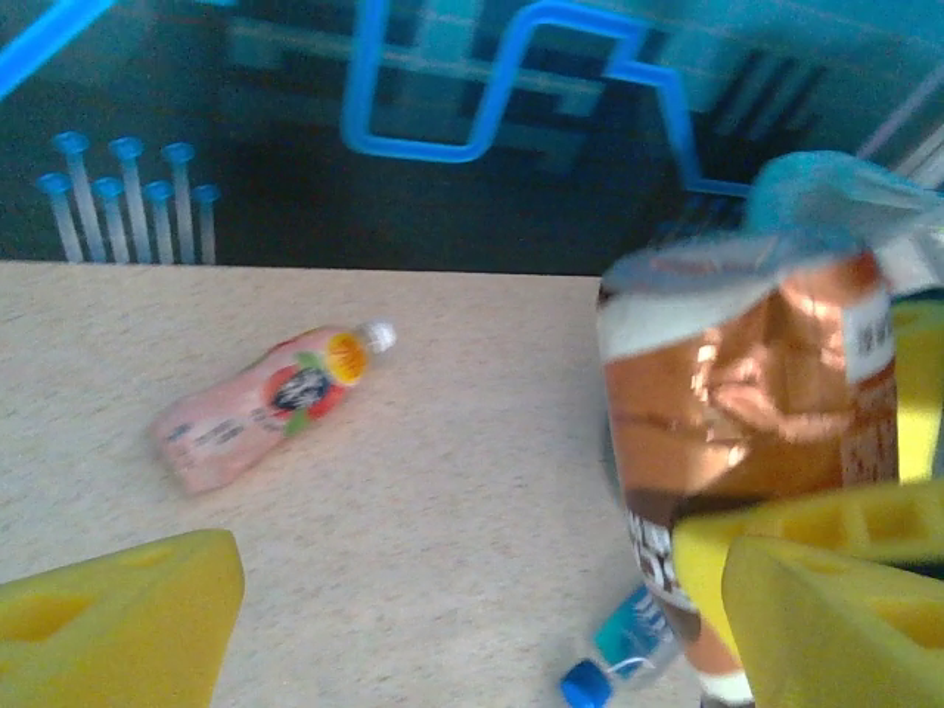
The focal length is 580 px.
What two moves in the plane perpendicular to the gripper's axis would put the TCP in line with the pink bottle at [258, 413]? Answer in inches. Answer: left by 6.5 inches / down by 6.3 inches
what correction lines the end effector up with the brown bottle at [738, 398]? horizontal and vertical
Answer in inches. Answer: right by 1.9 inches / up by 0.7 inches
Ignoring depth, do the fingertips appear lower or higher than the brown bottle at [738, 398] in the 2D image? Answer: lower
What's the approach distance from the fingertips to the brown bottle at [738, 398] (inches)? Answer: about 0.9 inches
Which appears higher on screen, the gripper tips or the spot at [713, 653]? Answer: the gripper tips
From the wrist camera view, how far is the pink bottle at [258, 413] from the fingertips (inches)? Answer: about 14.5 inches
